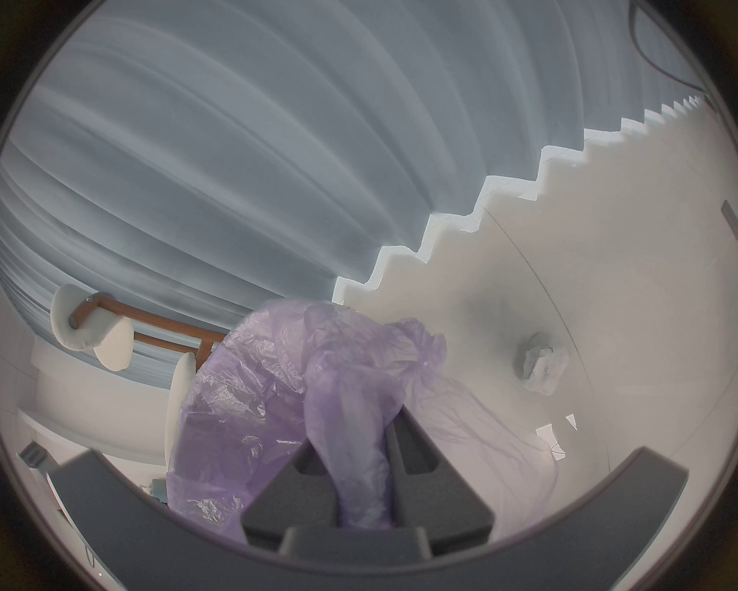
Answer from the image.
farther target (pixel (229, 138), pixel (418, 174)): pixel (418, 174)
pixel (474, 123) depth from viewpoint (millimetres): 327
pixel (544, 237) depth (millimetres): 370
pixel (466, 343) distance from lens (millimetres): 419
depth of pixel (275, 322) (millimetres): 156
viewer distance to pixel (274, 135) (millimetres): 297
